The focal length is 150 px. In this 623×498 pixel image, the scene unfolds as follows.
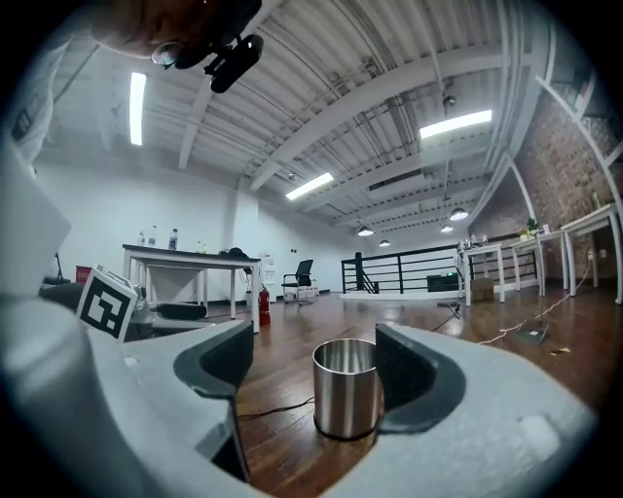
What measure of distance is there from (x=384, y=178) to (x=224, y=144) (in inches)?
136.07

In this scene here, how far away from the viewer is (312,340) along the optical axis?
115.0 centimetres

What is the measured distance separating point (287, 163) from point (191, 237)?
252.4 cm

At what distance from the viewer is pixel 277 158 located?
2.440 meters

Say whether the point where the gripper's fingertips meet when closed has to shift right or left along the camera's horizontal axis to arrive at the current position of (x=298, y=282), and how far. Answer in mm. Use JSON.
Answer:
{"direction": "left", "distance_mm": 300}

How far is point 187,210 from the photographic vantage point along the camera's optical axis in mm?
2307

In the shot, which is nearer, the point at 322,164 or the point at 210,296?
the point at 210,296

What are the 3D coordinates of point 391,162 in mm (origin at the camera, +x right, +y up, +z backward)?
(1789, 2009, -2821)

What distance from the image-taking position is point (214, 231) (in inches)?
106.17

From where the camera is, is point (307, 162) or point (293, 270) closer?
point (307, 162)

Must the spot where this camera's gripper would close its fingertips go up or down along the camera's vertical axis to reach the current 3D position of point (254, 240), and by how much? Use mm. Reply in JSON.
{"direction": "up", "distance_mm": 274}

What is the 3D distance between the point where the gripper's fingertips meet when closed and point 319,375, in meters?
0.403

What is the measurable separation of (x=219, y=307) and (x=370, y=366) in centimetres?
273.4

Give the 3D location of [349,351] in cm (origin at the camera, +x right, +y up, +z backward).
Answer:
(14.5, -40.1, -50.5)

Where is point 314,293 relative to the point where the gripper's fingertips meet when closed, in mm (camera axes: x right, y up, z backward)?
(51, -1251, -4262)

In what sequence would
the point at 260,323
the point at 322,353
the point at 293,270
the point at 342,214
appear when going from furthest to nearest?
the point at 342,214, the point at 293,270, the point at 260,323, the point at 322,353

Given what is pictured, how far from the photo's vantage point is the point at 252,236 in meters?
3.101

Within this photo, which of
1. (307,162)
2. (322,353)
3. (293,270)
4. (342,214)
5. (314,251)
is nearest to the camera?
(322,353)

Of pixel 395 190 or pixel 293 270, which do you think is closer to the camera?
pixel 395 190

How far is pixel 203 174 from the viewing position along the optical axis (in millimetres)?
2554

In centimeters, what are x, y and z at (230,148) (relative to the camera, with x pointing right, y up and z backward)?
(-163.2, 201.1, -230.0)

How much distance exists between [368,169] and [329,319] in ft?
11.089

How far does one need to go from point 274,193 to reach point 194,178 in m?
2.079

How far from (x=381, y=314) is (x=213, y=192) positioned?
3898mm

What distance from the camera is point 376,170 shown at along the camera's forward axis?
3079 mm

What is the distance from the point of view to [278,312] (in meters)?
2.239

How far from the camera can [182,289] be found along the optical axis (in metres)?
2.110
